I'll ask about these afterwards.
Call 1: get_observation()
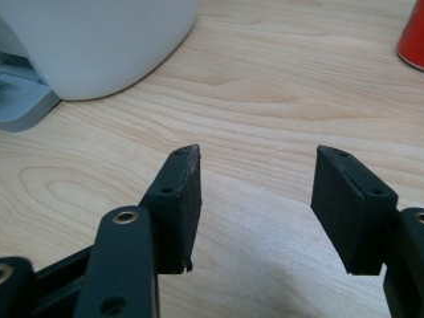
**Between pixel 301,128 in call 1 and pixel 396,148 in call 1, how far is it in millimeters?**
57 mm

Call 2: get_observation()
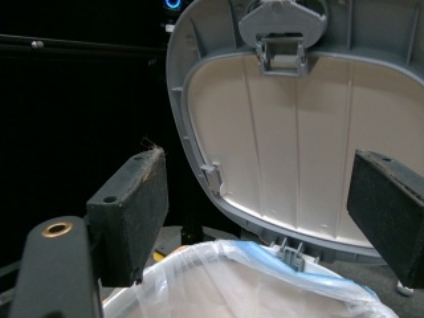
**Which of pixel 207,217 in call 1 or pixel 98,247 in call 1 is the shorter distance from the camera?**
pixel 98,247 in call 1

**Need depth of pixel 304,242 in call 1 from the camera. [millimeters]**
132 mm

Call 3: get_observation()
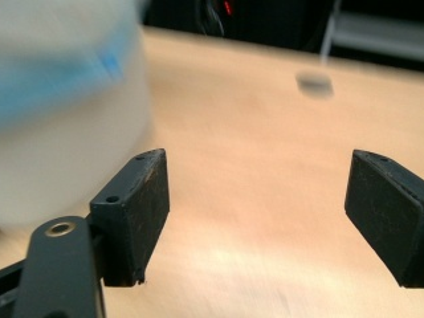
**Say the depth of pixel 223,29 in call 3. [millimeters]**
1774 mm

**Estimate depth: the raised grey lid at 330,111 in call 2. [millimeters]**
166 mm

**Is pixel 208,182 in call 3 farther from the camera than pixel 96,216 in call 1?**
yep

